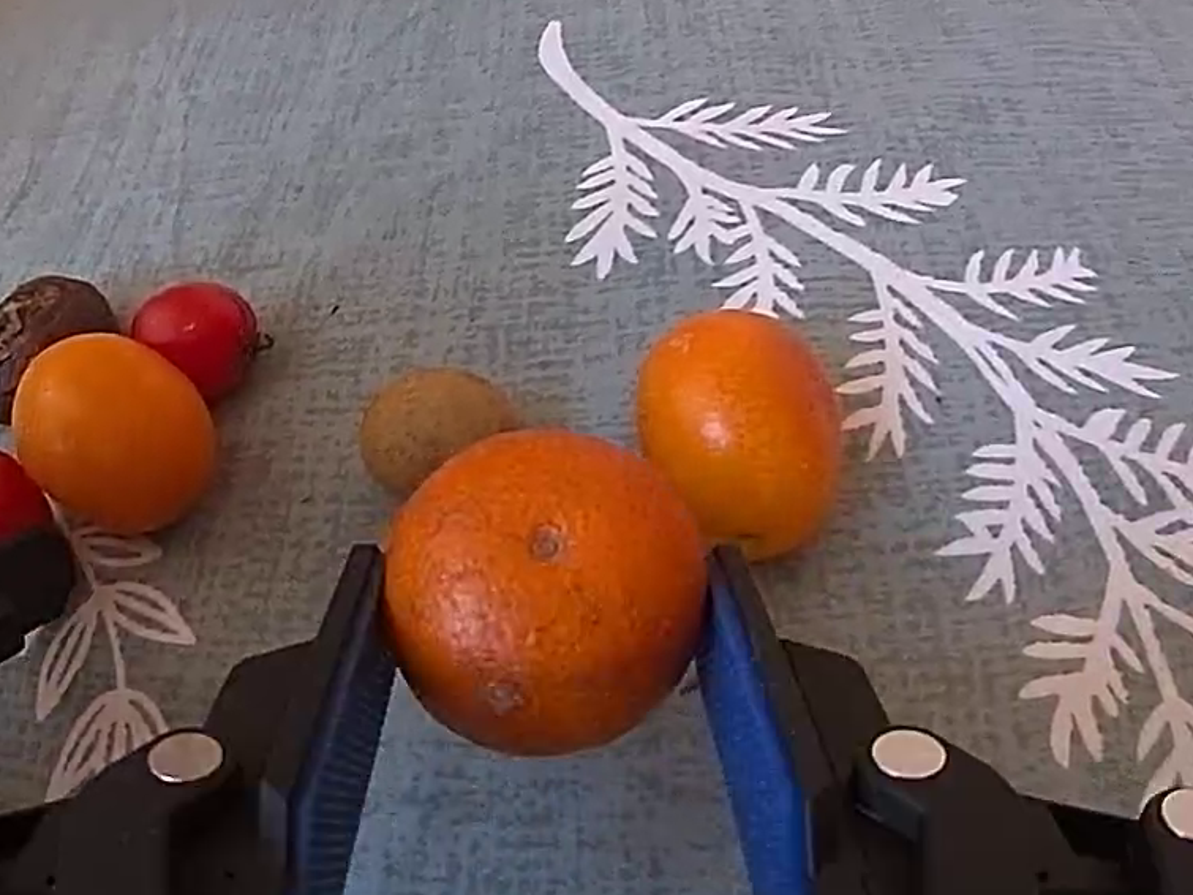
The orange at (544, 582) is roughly 36 mm across.
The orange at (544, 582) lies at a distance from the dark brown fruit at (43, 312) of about 152 mm.
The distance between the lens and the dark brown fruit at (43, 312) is 200 mm.
